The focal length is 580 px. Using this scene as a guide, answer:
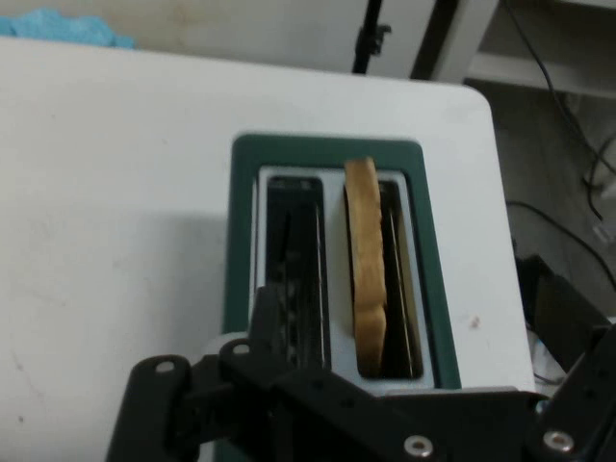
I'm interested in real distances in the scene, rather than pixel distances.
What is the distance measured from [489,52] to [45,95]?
3.180 ft

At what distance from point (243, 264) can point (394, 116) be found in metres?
0.36

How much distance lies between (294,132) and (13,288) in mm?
300

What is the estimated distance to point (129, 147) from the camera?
571mm

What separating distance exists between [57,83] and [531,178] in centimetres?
110.6

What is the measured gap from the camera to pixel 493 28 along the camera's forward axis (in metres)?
1.31

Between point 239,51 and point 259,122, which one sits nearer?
point 259,122

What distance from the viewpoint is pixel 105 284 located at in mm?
492

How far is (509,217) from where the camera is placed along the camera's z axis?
1315 millimetres

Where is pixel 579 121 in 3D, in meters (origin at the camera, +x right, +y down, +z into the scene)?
(0.682, -0.274, 1.479)

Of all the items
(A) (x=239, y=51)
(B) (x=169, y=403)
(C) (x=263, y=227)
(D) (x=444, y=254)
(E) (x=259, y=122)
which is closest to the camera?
(B) (x=169, y=403)

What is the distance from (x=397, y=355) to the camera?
0.34 m

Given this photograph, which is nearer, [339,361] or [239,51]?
[339,361]

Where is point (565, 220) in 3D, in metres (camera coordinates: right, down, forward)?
(0.579, -0.021, 1.324)

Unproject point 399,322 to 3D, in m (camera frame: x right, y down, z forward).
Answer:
(0.053, 0.054, 0.341)

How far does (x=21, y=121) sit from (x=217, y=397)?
535 mm

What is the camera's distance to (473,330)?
0.51m

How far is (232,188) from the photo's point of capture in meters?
0.36

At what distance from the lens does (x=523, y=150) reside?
1.43 meters

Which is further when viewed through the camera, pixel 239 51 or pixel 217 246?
pixel 239 51

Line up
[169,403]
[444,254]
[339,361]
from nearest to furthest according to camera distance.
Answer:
[169,403]
[339,361]
[444,254]

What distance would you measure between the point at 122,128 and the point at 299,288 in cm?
26.6

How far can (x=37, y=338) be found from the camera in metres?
0.46
